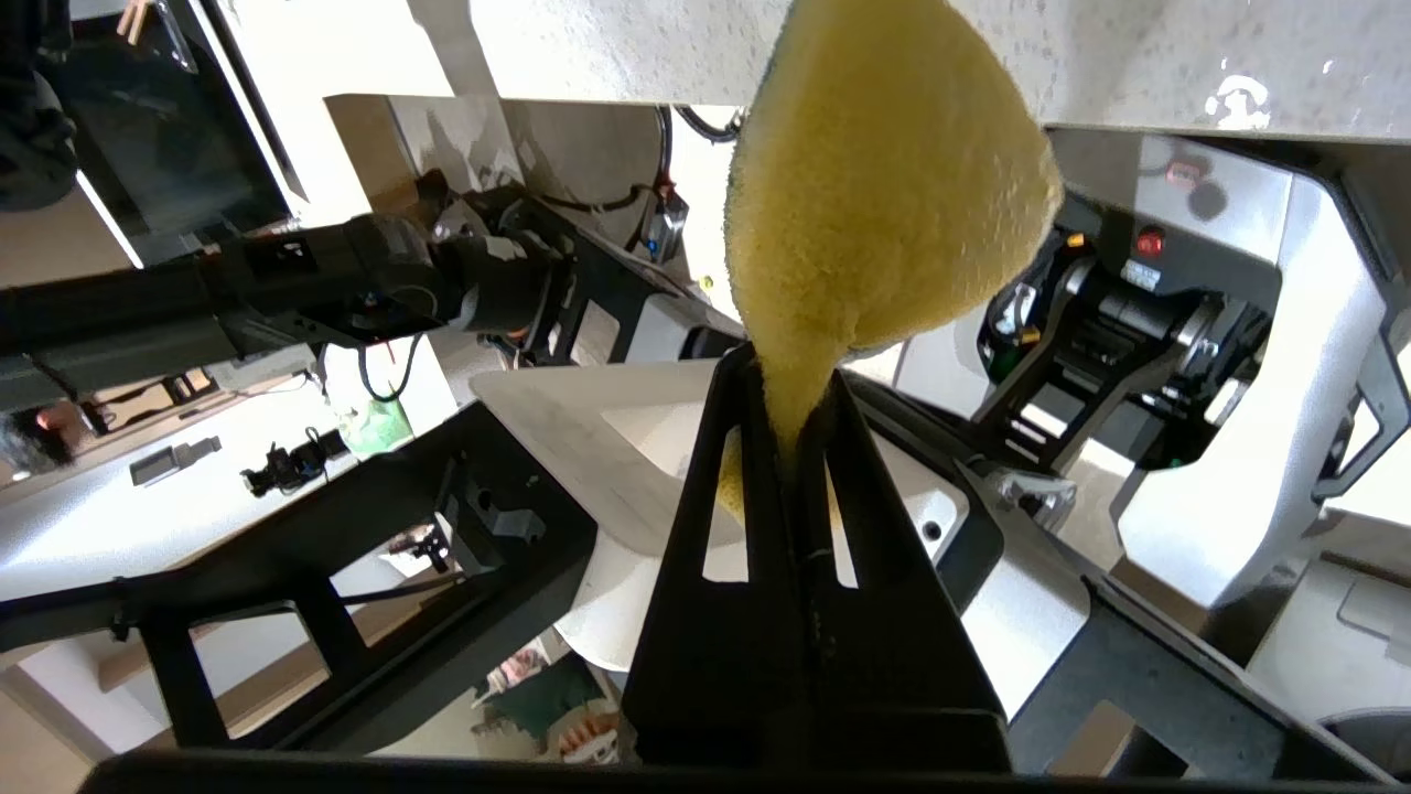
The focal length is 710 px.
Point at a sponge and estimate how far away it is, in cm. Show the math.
Pixel: (882, 175)
Endpoints: (729, 279), (1000, 63)
Apparent size = √((1000 - 729)² + (279 - 63)²) = 347 px
True size ≈ 5.3 cm
Distance = focal length · true size / apparent size = 710 · 5.3 / 347 = 10.8 cm
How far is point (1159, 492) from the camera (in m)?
0.937
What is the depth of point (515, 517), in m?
0.272
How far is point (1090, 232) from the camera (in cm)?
87.5
